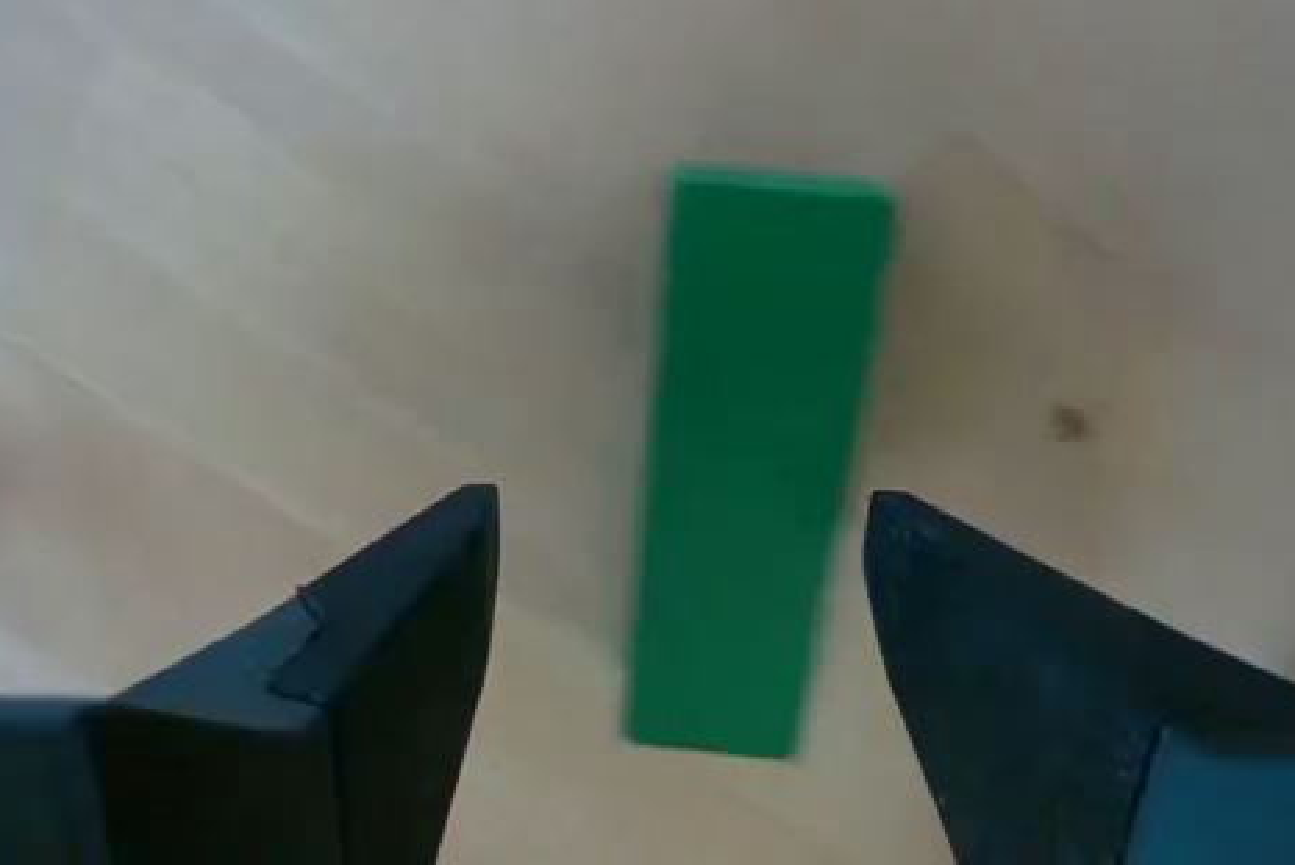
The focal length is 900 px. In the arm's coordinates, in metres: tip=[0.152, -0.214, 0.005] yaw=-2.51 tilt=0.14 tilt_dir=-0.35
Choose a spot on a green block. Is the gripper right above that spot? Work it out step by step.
Green block: pixel (760, 460)
Going straight down, the gripper lands at: (685, 475)
Offset right in the image ≈ 0.010 m
Offset up in the image ≈ 0.002 m
Image right, in the arm's axes = (cos(yaw), sin(yaw)) = (cos(-2.51), sin(-2.51)) = (-0.807, -0.590)
Image up, in the arm's axes = (-sin(yaw), cos(yaw)) = (0.590, -0.807)
Move = offset right × image right + offset up × image up = 0.010 × (-0.807, -0.590) + 0.002 × (0.590, -0.807) = (-0.007, -0.008) m
New position = tip + move = (0.152, -0.214) + (-0.007, -0.008) = (0.145, -0.222) m
Length of the move = √((-0.007)² + (-0.008)²) = 0.011 m
Lined up (within 0.02 m)? 0.011 < 0.02, so yes
